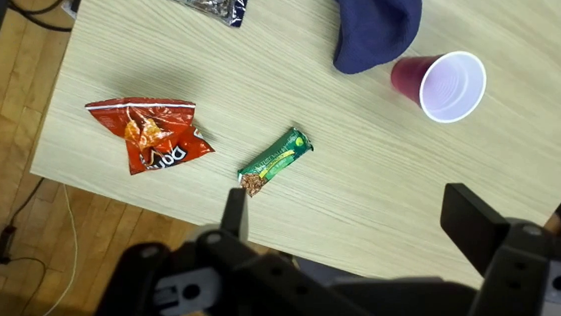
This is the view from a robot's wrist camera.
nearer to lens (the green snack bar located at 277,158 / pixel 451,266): the green snack bar located at 277,158
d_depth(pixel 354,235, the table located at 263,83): 13 cm
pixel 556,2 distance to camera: 58 cm
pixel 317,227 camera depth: 65 cm
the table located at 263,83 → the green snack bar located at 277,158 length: 12 cm
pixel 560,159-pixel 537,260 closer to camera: pixel 537,260
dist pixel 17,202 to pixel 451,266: 138 cm
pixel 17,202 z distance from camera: 127 cm
